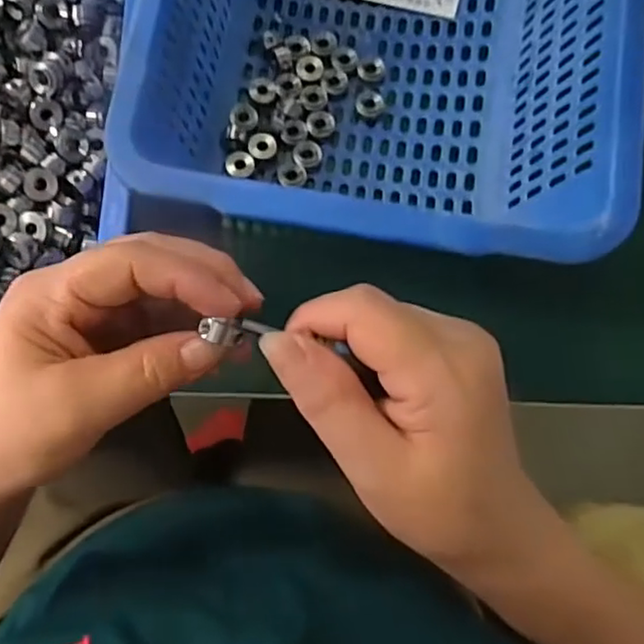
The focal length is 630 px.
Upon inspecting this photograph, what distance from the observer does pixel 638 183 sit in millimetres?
332

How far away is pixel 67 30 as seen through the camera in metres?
0.368

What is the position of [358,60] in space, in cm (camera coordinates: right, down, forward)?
(2.3, -19.1, 45.0)

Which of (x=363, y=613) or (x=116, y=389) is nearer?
(x=116, y=389)

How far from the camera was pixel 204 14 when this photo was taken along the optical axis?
1.271 feet

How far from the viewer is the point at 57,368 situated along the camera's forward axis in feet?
0.714

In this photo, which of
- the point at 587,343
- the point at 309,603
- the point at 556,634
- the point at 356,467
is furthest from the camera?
the point at 587,343

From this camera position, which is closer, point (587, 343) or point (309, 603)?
point (309, 603)

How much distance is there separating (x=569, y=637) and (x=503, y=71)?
1.129ft

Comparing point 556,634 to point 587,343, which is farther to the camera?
point 587,343

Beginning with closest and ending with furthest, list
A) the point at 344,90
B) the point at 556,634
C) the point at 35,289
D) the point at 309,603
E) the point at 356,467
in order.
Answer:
the point at 35,289 < the point at 356,467 < the point at 309,603 < the point at 556,634 < the point at 344,90

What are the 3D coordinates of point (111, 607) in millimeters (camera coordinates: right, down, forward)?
(-84, 110, 245)

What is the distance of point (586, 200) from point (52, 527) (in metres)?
0.448

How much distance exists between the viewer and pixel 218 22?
41.1cm

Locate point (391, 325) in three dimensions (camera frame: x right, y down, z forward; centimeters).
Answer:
(2.2, 0.0, 22.6)

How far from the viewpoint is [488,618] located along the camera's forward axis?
0.287m

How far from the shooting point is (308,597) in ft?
0.869

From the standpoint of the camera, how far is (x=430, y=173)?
17.53 inches

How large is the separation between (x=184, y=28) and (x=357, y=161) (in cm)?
15.0

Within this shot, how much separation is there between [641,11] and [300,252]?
30.3 centimetres

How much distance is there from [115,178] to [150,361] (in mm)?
137

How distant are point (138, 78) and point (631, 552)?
3.370 feet

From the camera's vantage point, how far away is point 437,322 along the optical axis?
234 millimetres
